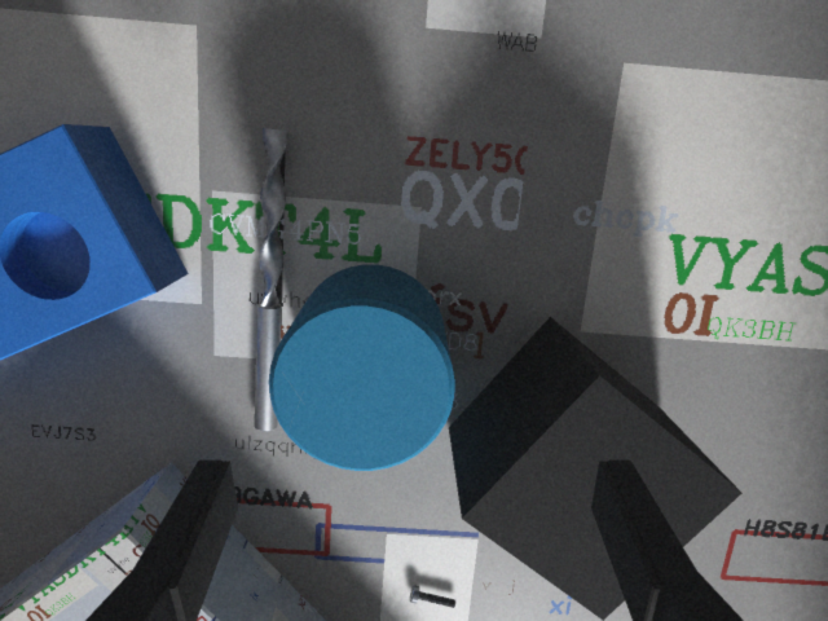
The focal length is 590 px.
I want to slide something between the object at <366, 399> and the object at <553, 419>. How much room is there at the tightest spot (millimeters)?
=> 17
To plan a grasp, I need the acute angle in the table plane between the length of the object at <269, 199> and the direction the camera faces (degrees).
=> 8
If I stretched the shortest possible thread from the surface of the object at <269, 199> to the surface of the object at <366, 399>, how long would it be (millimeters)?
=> 5
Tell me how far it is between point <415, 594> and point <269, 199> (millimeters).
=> 144
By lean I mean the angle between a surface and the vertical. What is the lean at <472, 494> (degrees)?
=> 0
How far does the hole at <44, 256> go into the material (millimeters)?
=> 9
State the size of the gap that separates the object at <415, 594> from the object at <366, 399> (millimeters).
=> 72
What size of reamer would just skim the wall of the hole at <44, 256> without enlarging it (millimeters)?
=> 23
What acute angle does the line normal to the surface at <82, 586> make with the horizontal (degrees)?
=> 90
